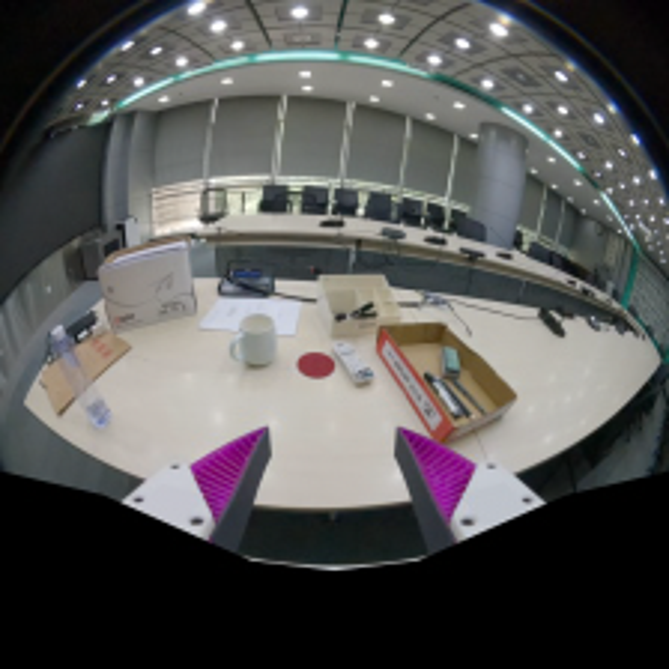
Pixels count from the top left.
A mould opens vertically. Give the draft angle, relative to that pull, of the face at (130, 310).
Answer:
1 deg
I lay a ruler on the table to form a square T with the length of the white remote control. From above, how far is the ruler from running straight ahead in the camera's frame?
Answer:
69 deg
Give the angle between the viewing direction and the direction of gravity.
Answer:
56 deg
